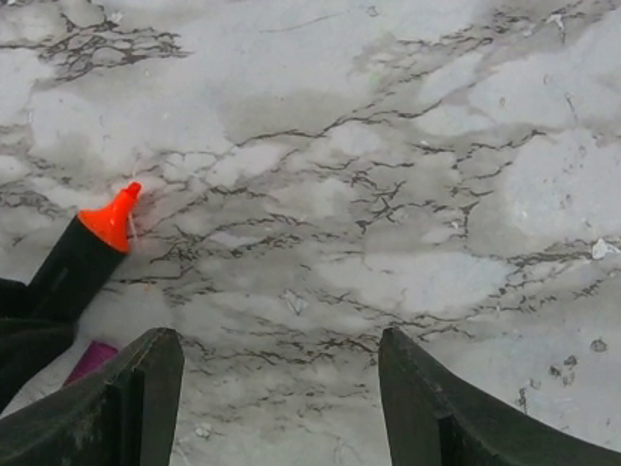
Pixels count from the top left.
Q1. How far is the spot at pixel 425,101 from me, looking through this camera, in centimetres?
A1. About 24.1 cm from the camera.

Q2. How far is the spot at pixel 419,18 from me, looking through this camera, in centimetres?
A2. The spot at pixel 419,18 sits about 24.3 cm away.

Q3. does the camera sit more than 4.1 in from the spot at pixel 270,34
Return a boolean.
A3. true

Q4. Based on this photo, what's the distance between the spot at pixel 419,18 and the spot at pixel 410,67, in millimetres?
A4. roughly 20 mm

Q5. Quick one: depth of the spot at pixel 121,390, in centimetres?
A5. Close to 9.9 cm.

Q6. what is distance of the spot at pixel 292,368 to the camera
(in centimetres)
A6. 24.4 cm or so.

